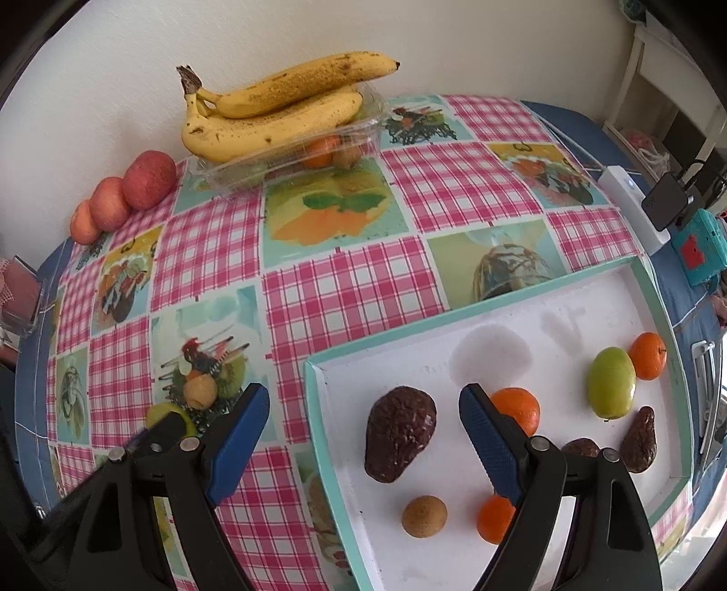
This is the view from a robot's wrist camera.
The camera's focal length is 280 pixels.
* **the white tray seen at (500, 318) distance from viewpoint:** 17.7 cm
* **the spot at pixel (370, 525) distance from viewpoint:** 13.6 cm
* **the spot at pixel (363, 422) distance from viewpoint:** 16.2 cm
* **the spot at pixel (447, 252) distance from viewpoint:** 19.5 cm
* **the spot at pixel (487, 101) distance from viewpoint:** 28.4 cm
